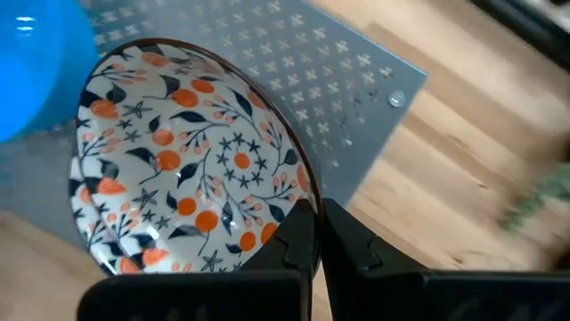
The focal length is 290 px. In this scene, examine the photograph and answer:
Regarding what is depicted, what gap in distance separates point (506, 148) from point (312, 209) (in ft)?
1.041

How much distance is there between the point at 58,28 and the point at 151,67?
0.270 feet

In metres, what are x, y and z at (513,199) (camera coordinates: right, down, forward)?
(0.247, 0.042, 0.318)

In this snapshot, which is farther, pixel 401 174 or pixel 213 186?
pixel 401 174

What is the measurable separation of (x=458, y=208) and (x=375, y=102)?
8.51 inches

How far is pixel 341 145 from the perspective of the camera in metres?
0.184

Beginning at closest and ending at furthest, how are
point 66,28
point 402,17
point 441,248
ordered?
point 66,28, point 402,17, point 441,248

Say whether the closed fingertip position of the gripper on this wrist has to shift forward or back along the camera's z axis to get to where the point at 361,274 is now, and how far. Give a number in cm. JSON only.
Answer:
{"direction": "back", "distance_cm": 5.1}

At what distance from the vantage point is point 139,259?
0.144 meters

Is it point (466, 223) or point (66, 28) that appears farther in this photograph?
point (466, 223)

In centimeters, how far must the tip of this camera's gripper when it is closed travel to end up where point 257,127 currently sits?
4.9

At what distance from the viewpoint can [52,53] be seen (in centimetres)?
15.8

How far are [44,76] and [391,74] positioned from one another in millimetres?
199

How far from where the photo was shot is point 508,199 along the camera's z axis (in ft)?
1.044

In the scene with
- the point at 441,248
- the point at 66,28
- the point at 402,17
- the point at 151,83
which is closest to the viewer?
the point at 151,83

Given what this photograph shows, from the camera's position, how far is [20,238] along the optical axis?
344 millimetres

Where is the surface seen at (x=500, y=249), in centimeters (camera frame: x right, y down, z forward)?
(23.8, 10.0, 32.5)

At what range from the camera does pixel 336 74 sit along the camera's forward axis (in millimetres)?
178

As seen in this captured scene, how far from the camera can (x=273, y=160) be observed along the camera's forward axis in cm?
13.6

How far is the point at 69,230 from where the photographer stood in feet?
1.120

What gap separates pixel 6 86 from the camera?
0.163 metres

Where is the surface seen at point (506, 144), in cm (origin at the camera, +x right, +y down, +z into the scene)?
(23.4, -1.9, 31.2)

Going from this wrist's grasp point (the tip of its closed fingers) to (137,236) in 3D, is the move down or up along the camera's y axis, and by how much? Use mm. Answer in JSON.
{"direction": "down", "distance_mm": 20}

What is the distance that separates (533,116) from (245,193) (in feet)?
1.089

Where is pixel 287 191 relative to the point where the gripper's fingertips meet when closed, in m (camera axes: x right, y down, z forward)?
(-0.012, -0.005, 0.026)

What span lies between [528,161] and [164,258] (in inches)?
14.47

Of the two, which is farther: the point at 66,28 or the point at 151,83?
the point at 66,28
